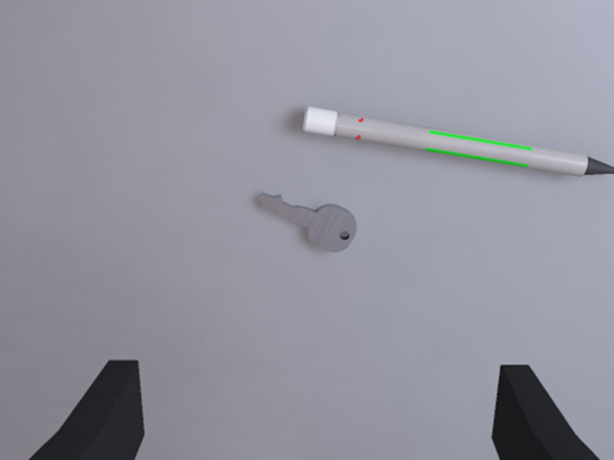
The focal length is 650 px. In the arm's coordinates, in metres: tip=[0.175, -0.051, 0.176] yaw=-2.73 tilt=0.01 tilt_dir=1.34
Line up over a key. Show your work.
Key: at (318, 221)
Going straight down, the gripper lands at: (322, 227)
Offset right in the image ≈ -0.002 m
Offset up in the image ≈ 0.003 m
Image right, in the arm's axes = (cos(yaw), sin(yaw)) = (cos(-2.73), sin(-2.73)) = (-0.916, -0.400)
Image up, in the arm's axes = (-sin(yaw), cos(yaw)) = (0.400, -0.916)
Move = offset right * image right + offset up * image up = -0.002 * (-0.916, -0.400) + 0.003 * (0.400, -0.916) = (0.003, -0.002) m
Goal = tip + move = (0.175, -0.051) + (0.003, -0.002) = (0.178, -0.053) m
Distance to move = sqrt(0.003^2 + (-0.002)^2) = 0.004 m
Lined up before moving (within 0.02 m)? 0.004 < 0.02, so yes
